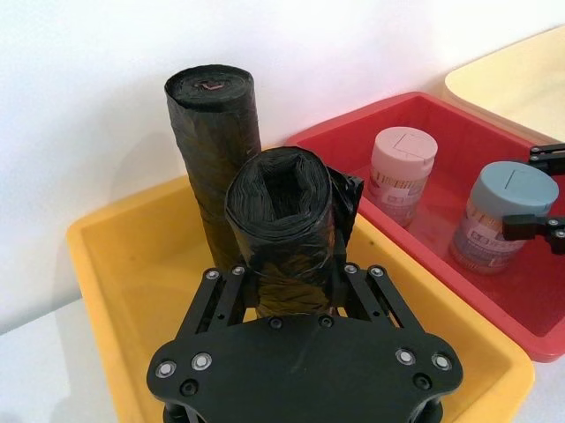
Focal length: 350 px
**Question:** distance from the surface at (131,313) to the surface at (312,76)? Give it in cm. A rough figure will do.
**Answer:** 24 cm

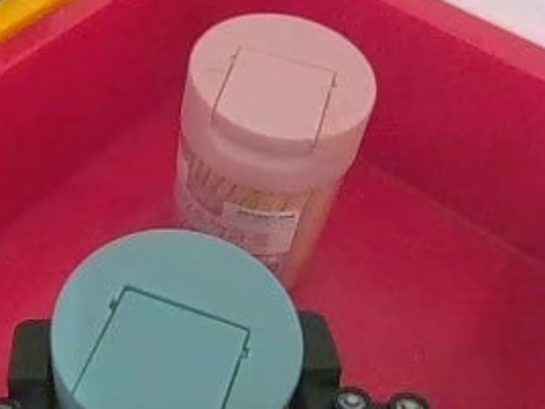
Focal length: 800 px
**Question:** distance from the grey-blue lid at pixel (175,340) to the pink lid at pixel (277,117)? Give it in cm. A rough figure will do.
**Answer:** 7 cm

